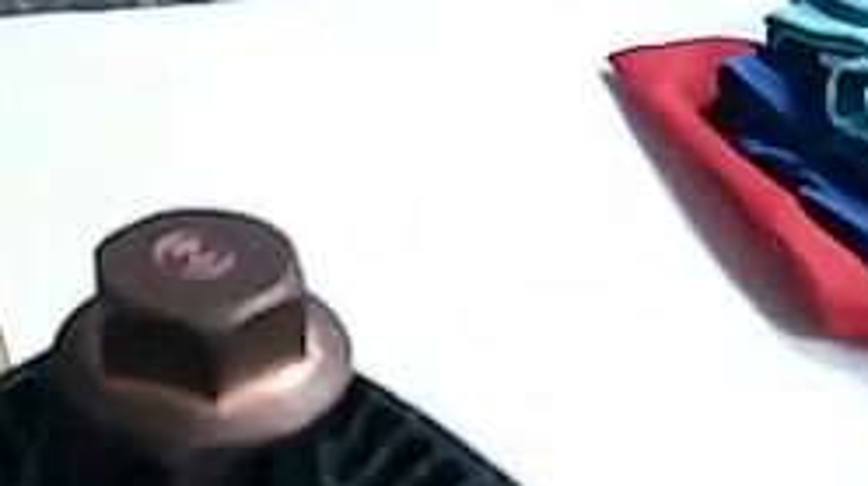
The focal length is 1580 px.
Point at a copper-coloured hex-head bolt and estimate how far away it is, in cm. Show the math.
Location: (197, 347)
Opposite edges: (79, 396), (304, 284)
Apparent span = sqrt((304 - 79)^2 + (396 - 284)^2) = 251 px
Real span: about 1.9 cm
Depth = focal length * real span / apparent span = 1580 * 1.9 / 251 = 12.0 cm
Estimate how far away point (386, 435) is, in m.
0.117
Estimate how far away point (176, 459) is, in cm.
11.7
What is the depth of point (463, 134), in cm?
53.0
